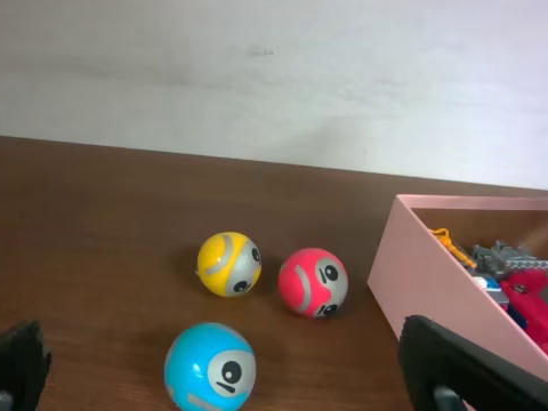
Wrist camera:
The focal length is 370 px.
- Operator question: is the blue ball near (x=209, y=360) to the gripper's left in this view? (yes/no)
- Yes.
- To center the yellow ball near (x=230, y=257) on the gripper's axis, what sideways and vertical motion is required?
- Right: 0.2 cm, down: 10.7 cm.
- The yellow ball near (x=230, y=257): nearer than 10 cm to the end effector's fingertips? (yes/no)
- No.
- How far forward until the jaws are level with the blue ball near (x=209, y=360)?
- 8.7 cm.
